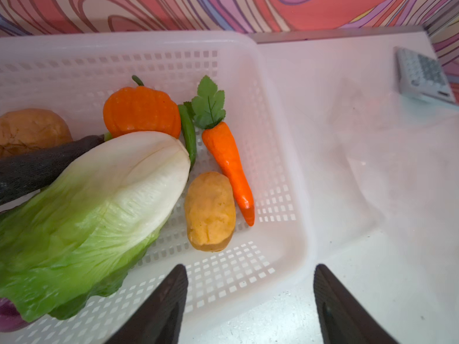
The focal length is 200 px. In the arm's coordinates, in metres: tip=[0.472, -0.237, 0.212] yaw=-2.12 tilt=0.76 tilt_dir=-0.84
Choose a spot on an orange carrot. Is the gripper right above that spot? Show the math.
Orange carrot: at (218, 138)
Going straight down, the gripper lands at: (217, 245)
Gap right in the picture ≈ -0.002 m
Gap up in the picture ≈ 0.124 m
Picture right, in the arm's axes = (cos(yaw), sin(yaw)) = (cos(-2.12), sin(-2.12)) = (-0.522, -0.853)
Picture up, in the arm's axes = (-sin(yaw), cos(yaw)) = (0.853, -0.522)
Move = gap right * picture right + gap up * picture up = -0.002 * (-0.522, -0.853) + 0.124 * (0.853, -0.522) = (0.107, -0.063) m
Goal = tip + move = (0.472, -0.237) + (0.107, -0.063) = (0.579, -0.300) m
Length of the move = sqrt(0.107^2 + (-0.063)^2) = 0.124 m
Lined up (within 0.02 m)? 0.124 >= 0.02, so no
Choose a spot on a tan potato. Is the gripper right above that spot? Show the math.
Tan potato: at (208, 202)
Going straight down, the gripper lands at: (217, 245)
Gap right in the picture ≈ -0.012 m
Gap up in the picture ≈ 0.045 m
Picture right, in the arm's axes = (cos(yaw), sin(yaw)) = (cos(-2.12), sin(-2.12)) = (-0.522, -0.853)
Picture up, in the arm's axes = (-sin(yaw), cos(yaw)) = (0.853, -0.522)
Move = gap right * picture right + gap up * picture up = -0.012 * (-0.522, -0.853) + 0.045 * (0.853, -0.522) = (0.045, -0.013) m
Goal = tip + move = (0.472, -0.237) + (0.045, -0.013) = (0.517, -0.250) m
Length of the move = sqrt(0.045^2 + (-0.013)^2) = 0.047 m
Lined up (within 0.02 m)? 0.047 >= 0.02, so no
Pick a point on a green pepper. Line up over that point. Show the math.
Green pepper: at (185, 108)
Going straight down, the gripper lands at: (217, 245)
Gap right in the picture ≈ -0.047 m
Gap up in the picture ≈ 0.167 m
Picture right, in the arm's axes = (cos(yaw), sin(yaw)) = (cos(-2.12), sin(-2.12)) = (-0.522, -0.853)
Picture up, in the arm's axes = (-sin(yaw), cos(yaw)) = (0.853, -0.522)
Move = gap right * picture right + gap up * picture up = -0.047 * (-0.522, -0.853) + 0.167 * (0.853, -0.522) = (0.167, -0.047) m
Goal = tip + move = (0.472, -0.237) + (0.167, -0.047) = (0.639, -0.284) m
Length of the move = sqrt(0.167^2 + (-0.047)^2) = 0.173 m
Lined up before the move (within 0.02 m)? 0.173 >= 0.02, so no
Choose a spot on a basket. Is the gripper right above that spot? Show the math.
Basket: at (62, 73)
Going straight down, the gripper lands at: (217, 245)
Gap right in the picture ≈ -0.164 m
Gap up in the picture ≈ 0.162 m
Picture right, in the arm's axes = (cos(yaw), sin(yaw)) = (cos(-2.12), sin(-2.12)) = (-0.522, -0.853)
Picture up, in the arm's axes = (-sin(yaw), cos(yaw)) = (0.853, -0.522)
Move = gap right * picture right + gap up * picture up = -0.164 * (-0.522, -0.853) + 0.162 * (0.853, -0.522) = (0.224, 0.055) m
Goal = tip + move = (0.472, -0.237) + (0.224, 0.055) = (0.696, -0.182) m
Length of the move = sqrt(0.224^2 + 0.055^2) = 0.231 m
Lined up (within 0.02 m)? 0.231 >= 0.02, so no
